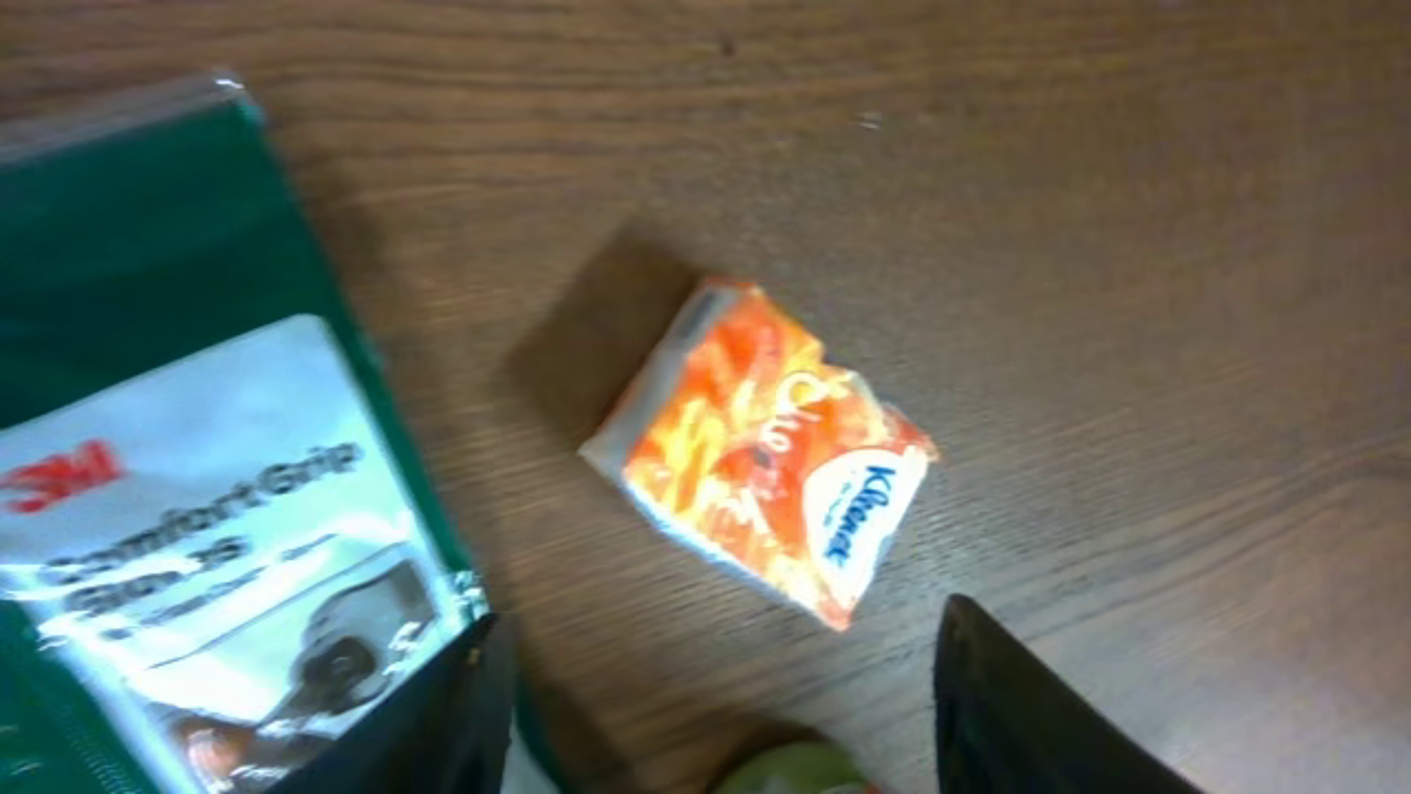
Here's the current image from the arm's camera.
<question>width of the packet at [752, 444]? Reply in plain English.</question>
<answer>The packet at [752, 444] has a width of 5.0 cm.</answer>
<question>How much length does the packet at [752, 444] have? Reply in plain English.</question>
<answer>The object referred to as the packet at [752, 444] is roughly 7.2 cm long.</answer>
